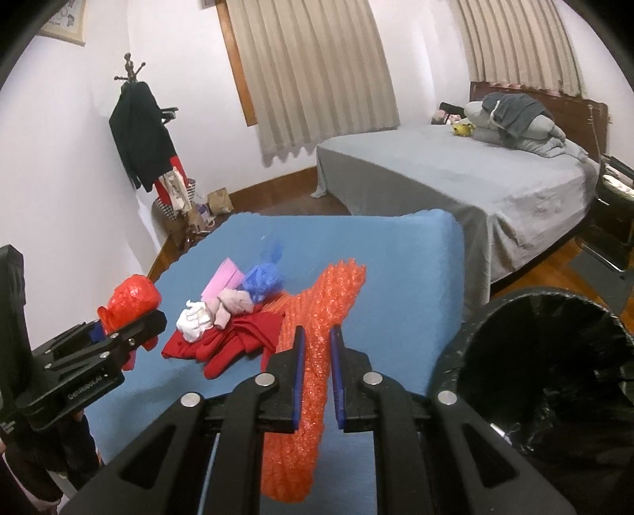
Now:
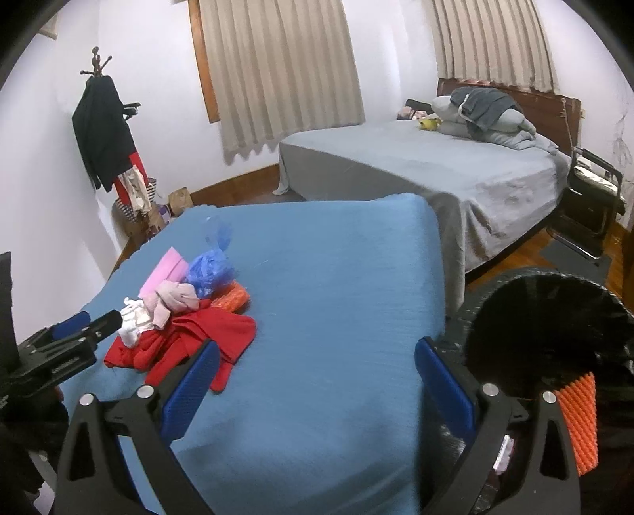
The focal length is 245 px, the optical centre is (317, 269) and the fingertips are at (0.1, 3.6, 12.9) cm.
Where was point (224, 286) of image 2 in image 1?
[275, 293]
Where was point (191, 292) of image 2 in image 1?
[247, 298]
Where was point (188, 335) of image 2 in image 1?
[245, 334]
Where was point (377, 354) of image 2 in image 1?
[399, 358]
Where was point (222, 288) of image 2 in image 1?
[273, 295]
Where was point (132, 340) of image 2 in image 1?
[194, 336]
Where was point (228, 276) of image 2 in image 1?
[278, 286]
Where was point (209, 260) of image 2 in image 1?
[263, 272]
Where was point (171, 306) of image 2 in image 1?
[231, 310]
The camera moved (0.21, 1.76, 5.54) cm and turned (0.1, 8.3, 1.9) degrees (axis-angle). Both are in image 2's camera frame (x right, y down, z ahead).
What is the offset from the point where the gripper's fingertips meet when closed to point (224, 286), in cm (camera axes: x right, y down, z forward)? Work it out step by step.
Match in image 1: (275, 293)
Lens distortion: too large to triangulate
Depth by eye ~ 26.3 cm
Right of the camera ~ -10.6 cm
Down from the camera ~ 1.9 cm
From the fingertips = (right, down, depth) - fingertips = (-10.6, 1.9, 26.3) - (0.1, 3.6, 12.9) = (-10.7, -1.7, 13.4) cm
Between the fingers? no
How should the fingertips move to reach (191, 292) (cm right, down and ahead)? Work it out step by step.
Match in image 1: (247, 298)
Lens distortion: too large to triangulate
Depth by eye ~ 23.1 cm
Right of the camera ~ -13.2 cm
Down from the camera ~ 2.4 cm
From the fingertips = (right, down, depth) - fingertips = (-13.2, 2.4, 23.1) - (0.1, 3.6, 12.9) = (-13.3, -1.2, 10.2) cm
Between the fingers? no
